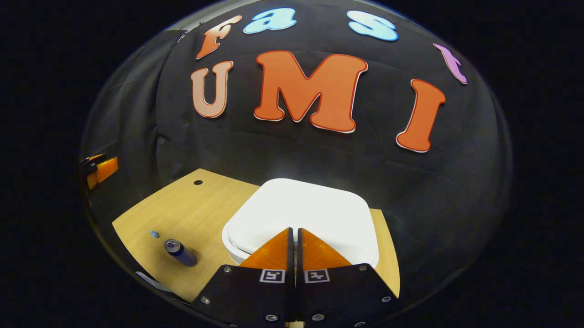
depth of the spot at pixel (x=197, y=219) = 44 centimeters
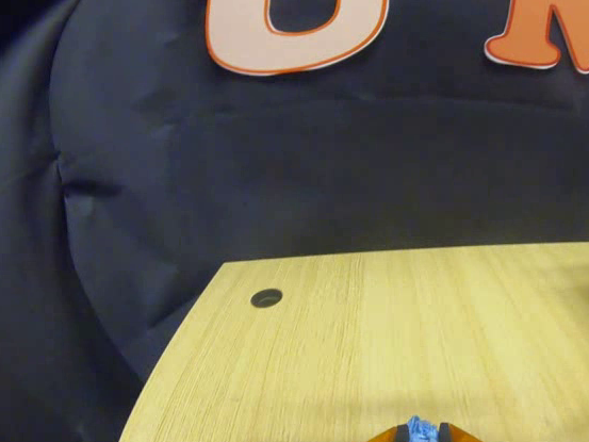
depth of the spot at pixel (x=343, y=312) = 50 centimeters
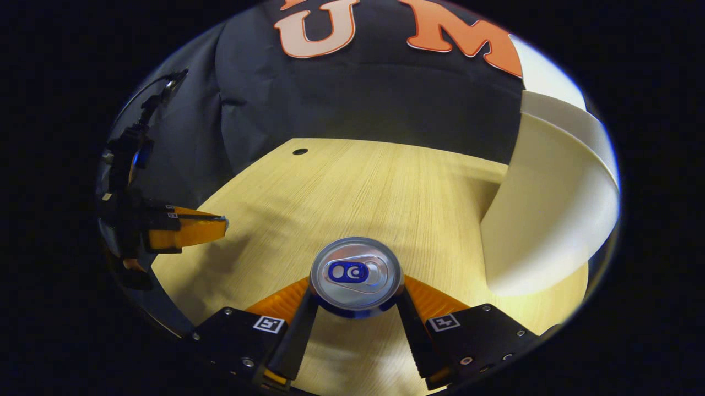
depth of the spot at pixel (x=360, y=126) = 54 centimeters
